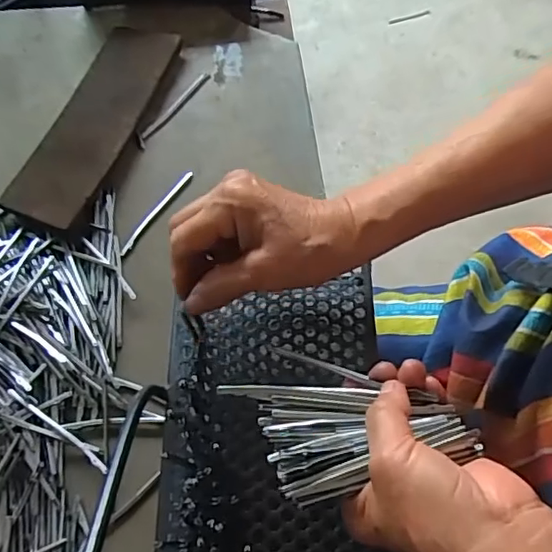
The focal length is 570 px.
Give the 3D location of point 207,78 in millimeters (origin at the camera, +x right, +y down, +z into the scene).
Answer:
(-74, -211, 610)

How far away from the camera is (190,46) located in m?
0.626

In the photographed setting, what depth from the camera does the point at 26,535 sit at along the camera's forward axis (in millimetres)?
431

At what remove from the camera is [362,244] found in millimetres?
347

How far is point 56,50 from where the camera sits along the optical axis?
2.059 ft

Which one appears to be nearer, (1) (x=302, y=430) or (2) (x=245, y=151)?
(1) (x=302, y=430)

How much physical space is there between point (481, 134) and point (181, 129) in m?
0.333

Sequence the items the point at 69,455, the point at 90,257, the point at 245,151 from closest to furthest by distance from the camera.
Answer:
1. the point at 69,455
2. the point at 90,257
3. the point at 245,151

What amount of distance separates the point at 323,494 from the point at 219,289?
129mm

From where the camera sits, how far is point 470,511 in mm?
260

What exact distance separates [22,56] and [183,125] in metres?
0.205

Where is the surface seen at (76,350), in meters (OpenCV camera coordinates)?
(-0.167, 0.062, 0.482)

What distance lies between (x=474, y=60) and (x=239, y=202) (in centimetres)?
113.8

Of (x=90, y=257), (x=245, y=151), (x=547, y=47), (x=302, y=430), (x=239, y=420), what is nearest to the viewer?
(x=302, y=430)

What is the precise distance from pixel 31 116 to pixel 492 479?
561 millimetres

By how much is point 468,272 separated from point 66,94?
0.453 m

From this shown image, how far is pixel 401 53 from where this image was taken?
4.230ft

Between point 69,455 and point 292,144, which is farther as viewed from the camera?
point 292,144

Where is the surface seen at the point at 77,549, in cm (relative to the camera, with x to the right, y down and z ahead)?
(-14.8, 20.4, 42.8)

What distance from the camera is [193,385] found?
400mm

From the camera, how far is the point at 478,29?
4.275 ft

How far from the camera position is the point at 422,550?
0.266 meters

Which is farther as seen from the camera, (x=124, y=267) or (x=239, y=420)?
(x=124, y=267)
